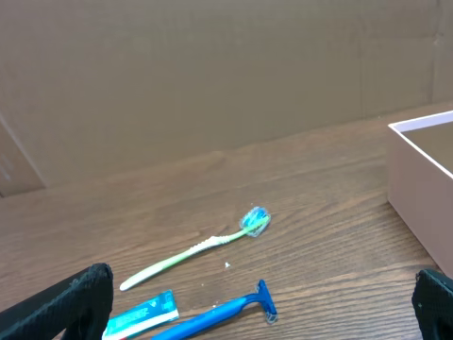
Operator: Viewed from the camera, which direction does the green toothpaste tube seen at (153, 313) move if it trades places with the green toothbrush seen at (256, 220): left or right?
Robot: Right
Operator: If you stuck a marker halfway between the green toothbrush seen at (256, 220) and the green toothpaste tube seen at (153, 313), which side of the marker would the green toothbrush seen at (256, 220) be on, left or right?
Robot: Right
